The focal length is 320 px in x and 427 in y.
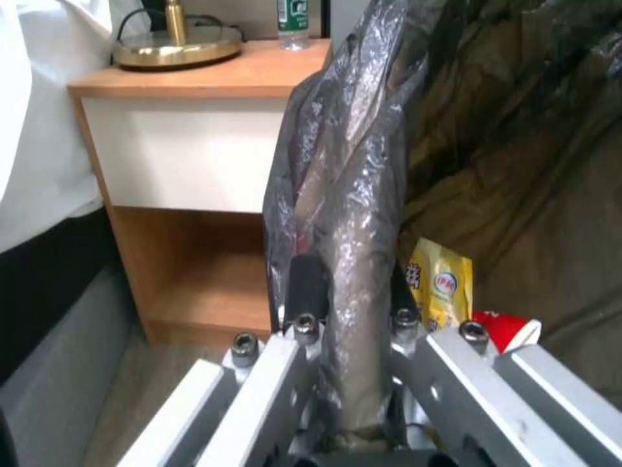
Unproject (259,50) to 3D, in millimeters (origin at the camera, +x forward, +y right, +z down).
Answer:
(590, -94, -260)

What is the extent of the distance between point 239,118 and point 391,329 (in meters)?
0.393

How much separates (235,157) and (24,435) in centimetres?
38.4

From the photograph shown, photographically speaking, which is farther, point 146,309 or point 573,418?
point 146,309

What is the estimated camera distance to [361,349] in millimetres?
93

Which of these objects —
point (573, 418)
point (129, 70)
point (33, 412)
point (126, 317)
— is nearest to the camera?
point (573, 418)

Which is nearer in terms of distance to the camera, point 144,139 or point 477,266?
point 477,266

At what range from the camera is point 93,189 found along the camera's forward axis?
1.684 feet

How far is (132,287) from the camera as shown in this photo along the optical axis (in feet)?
2.071

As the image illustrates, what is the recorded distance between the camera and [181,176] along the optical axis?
0.508 meters

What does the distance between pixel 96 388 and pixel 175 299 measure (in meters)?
0.208

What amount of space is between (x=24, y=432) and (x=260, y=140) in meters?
0.419

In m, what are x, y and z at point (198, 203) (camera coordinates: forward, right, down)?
(0.534, -0.188, -0.041)

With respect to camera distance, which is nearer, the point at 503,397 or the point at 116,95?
the point at 503,397

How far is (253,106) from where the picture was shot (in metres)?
0.435

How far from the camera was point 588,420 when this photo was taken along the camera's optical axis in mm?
66

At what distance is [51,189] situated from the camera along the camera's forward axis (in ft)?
1.415

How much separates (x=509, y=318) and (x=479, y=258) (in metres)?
0.042

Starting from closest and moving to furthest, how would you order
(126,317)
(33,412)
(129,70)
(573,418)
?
(573,418), (33,412), (129,70), (126,317)

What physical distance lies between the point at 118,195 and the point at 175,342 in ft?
0.907

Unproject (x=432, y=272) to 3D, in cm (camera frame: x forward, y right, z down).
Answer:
(25.2, 9.8, 2.2)

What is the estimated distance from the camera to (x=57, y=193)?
1.450ft

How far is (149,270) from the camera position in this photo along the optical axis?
667 millimetres
